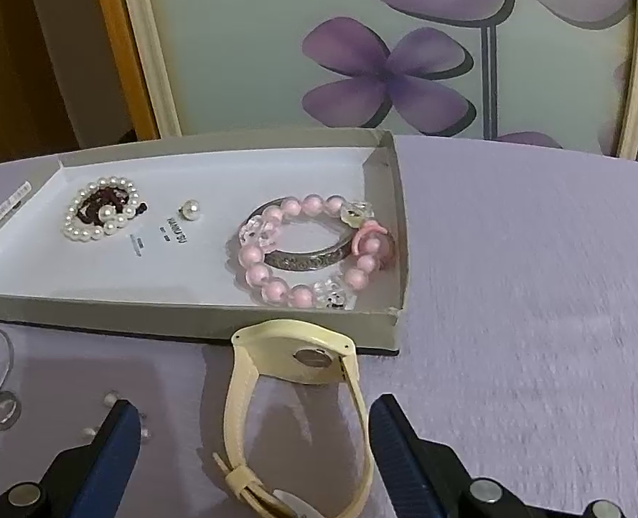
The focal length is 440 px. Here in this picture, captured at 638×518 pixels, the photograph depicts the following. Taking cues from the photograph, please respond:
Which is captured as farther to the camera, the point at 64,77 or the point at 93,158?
the point at 64,77

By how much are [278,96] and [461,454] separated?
664 millimetres

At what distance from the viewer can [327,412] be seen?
170 mm

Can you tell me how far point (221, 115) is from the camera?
2.425 feet

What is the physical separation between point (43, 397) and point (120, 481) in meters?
0.126

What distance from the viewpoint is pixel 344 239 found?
248mm

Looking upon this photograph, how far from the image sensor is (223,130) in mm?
758

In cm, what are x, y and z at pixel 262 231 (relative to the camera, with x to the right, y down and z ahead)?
(-3.1, -1.5, 24.3)

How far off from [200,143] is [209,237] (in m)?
0.112

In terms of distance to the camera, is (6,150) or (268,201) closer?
(268,201)

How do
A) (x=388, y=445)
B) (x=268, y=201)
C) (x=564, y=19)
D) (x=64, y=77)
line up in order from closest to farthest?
(x=388, y=445) → (x=268, y=201) → (x=564, y=19) → (x=64, y=77)

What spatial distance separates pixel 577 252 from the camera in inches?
9.44

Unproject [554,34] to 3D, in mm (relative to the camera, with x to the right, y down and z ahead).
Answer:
(378, -351, 557)

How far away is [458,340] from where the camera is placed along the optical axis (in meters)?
0.195

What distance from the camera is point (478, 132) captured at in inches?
27.11

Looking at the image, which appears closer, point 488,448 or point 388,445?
point 388,445

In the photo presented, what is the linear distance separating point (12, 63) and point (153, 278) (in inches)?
67.10

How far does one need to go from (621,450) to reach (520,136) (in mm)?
643

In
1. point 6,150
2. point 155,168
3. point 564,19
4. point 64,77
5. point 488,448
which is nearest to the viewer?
point 488,448

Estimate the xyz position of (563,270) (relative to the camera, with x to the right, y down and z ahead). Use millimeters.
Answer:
(142, 4, 228)

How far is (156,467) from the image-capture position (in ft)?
0.493

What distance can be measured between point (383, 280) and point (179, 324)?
100 millimetres

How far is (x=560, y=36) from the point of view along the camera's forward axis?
557 mm
